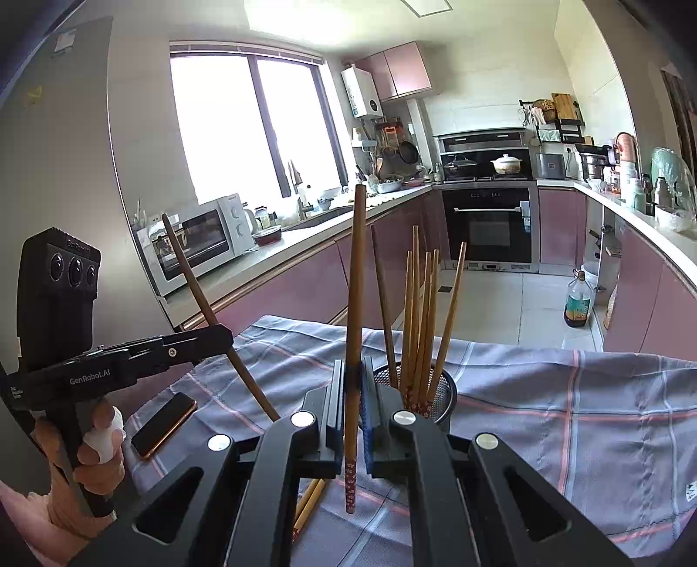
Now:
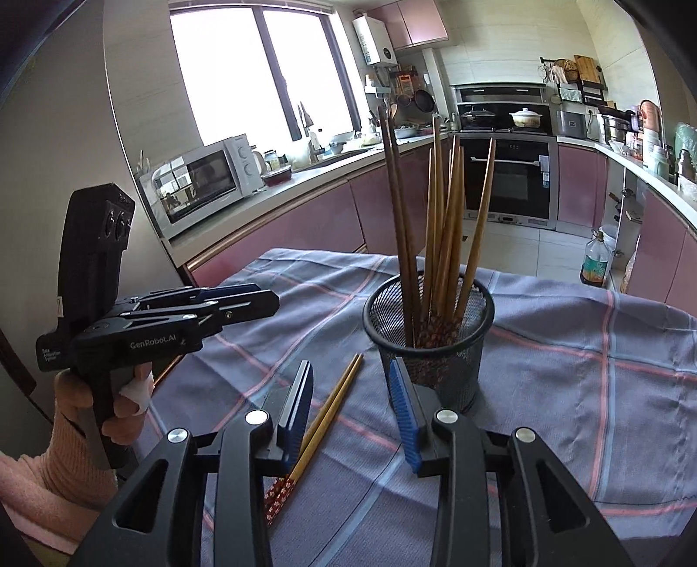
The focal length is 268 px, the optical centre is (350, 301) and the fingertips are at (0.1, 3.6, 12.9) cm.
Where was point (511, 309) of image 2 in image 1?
[482, 379]
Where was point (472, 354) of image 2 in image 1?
[443, 427]
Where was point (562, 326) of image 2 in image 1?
[529, 391]
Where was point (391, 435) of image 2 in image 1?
[377, 492]
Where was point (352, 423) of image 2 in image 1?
[344, 483]
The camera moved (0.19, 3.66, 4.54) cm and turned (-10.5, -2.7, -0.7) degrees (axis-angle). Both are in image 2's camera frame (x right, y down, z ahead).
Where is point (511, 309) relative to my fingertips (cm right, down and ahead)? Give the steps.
Same point in image 1: (482, 379)
Lens distortion: too large to triangulate
Depth by eye ≈ 25.4 cm
Right of the camera ≈ 17.6 cm
Down from the camera ≈ 0.8 cm
From the fingertips = (right, down, depth) - fingertips = (17.6, 0.8, 25.4) - (0.1, 3.6, 12.9) = (17.5, -2.8, 12.5) cm
Would the fingertips close on that exact spot? no
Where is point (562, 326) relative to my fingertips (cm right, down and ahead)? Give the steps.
Same point in image 1: (529, 391)
Lens distortion: too large to triangulate
Depth by eye ≈ 21.3 cm
Right of the camera ≈ 22.1 cm
Down from the camera ≈ 2.5 cm
From the fingertips = (right, down, depth) - fingertips = (22.1, 2.5, 21.3) - (0.1, 3.6, 12.9) = (22.0, -1.1, 8.4) cm
Would the fingertips close on that exact spot? no
